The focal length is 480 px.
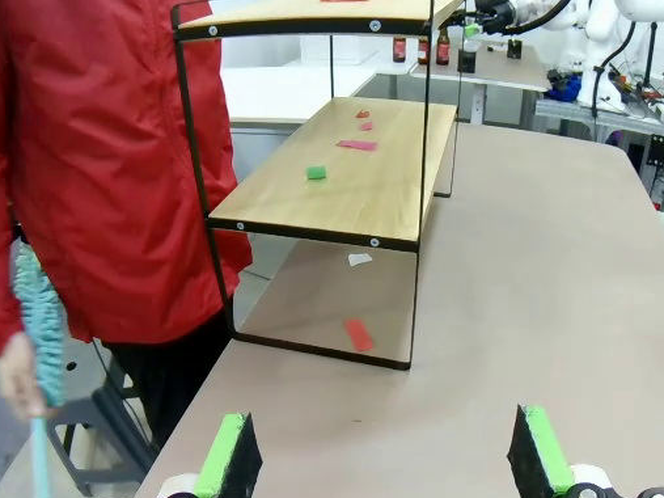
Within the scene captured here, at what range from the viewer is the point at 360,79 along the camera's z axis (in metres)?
1.551

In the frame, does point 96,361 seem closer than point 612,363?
No

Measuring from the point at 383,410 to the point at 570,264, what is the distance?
36.8cm

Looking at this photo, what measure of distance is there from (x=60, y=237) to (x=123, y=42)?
26.0 cm

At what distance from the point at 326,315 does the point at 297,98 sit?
921mm

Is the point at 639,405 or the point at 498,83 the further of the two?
the point at 498,83

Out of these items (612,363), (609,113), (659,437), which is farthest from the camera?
(609,113)

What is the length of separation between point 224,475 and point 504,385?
0.409 metres

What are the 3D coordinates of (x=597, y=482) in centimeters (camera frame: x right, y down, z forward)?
(5.8, 5.1, 8.4)

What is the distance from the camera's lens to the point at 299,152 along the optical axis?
55.5 cm

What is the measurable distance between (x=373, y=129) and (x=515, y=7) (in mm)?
593

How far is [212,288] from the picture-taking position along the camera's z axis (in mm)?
749

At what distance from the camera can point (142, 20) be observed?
1.700 feet

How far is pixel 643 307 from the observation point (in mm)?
531

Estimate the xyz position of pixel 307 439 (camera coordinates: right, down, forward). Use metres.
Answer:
(-0.025, 0.175, 0.416)

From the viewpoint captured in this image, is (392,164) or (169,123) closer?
(392,164)

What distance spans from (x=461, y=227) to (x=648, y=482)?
0.462m

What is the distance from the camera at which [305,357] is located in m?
0.506

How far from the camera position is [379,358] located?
0.487 meters

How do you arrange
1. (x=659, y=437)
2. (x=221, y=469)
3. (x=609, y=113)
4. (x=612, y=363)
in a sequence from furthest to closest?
(x=609, y=113)
(x=612, y=363)
(x=659, y=437)
(x=221, y=469)

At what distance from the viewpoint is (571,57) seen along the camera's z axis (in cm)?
227.5

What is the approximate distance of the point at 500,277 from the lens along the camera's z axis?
60.2 centimetres

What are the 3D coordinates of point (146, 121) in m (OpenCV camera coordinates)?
(-0.239, -0.165, 0.566)
